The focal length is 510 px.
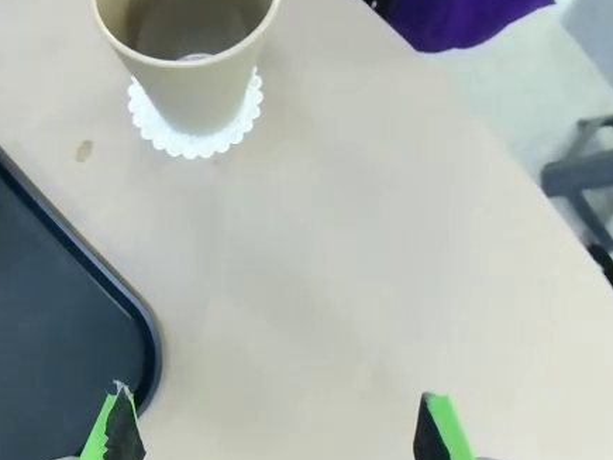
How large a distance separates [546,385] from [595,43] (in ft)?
5.17

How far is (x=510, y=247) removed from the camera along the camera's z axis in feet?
1.28

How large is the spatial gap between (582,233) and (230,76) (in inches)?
59.65

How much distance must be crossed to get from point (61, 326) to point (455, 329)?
29.2 centimetres

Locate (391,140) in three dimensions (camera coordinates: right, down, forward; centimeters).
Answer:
(6.4, -6.8, 37.9)

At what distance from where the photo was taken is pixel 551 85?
1464mm

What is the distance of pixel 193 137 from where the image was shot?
35.5 centimetres

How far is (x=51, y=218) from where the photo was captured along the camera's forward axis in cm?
32.2

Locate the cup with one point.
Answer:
(186, 14)

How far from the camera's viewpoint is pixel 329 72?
1.233 feet

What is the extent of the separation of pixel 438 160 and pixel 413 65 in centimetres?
7.8

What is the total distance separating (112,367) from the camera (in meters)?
0.33

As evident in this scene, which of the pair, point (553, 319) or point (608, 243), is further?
point (608, 243)

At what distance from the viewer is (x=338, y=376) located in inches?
14.19

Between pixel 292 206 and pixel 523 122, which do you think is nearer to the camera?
pixel 292 206

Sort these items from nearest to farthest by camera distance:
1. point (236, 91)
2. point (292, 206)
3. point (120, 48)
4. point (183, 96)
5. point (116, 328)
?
point (120, 48), point (183, 96), point (236, 91), point (116, 328), point (292, 206)

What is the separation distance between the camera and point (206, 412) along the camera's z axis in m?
0.34

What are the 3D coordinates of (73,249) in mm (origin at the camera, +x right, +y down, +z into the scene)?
(-160, 12, 328)
